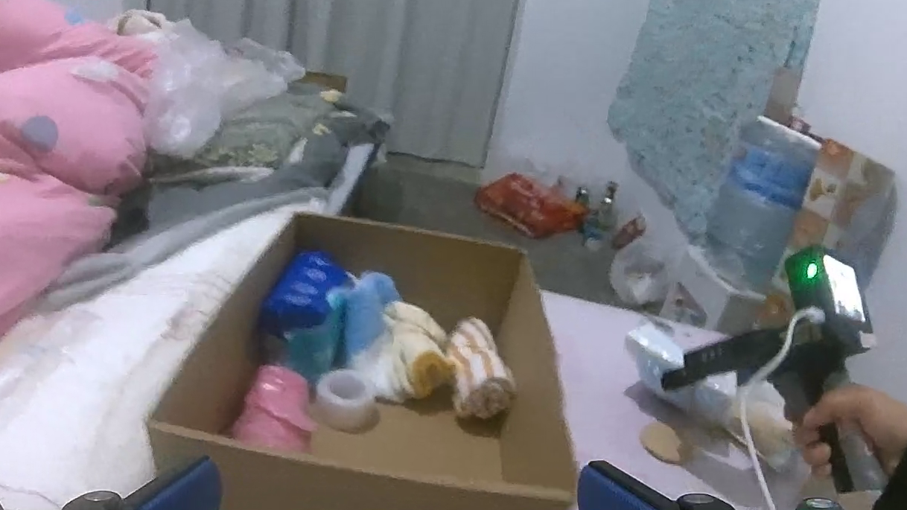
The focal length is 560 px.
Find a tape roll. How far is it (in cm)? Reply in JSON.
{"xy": [345, 397], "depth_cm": 43.7}
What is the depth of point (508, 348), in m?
0.482
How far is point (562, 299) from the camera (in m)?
0.681
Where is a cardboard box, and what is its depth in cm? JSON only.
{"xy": [428, 508], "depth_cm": 25.1}
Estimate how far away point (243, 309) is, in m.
0.384
